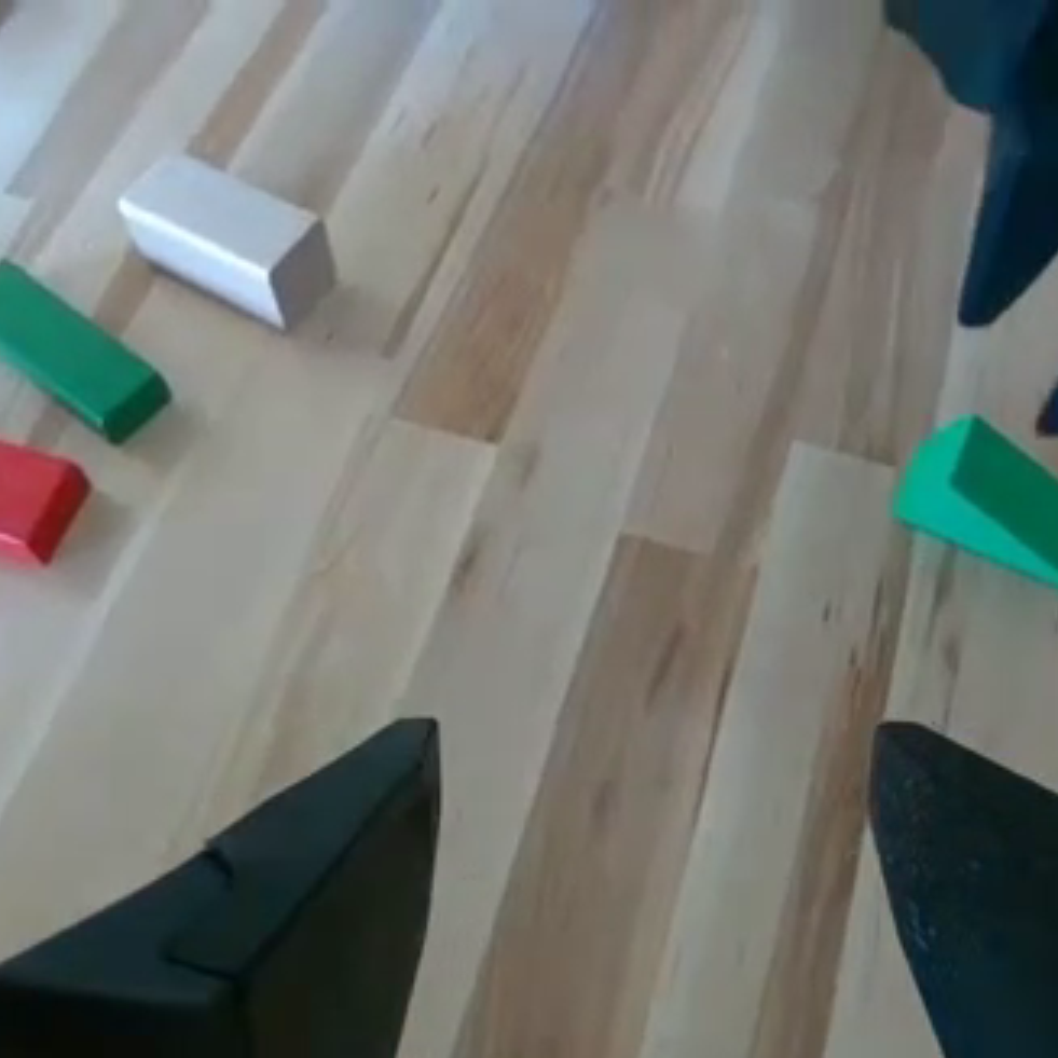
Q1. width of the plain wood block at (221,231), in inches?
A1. Around 1.4 in.

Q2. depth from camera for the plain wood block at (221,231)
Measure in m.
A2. Around 0.333 m.

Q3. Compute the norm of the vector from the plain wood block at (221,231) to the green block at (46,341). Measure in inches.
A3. Around 2.6 in.

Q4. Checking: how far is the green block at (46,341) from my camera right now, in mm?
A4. Around 332 mm.

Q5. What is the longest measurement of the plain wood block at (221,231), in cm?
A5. Around 7.0 cm.

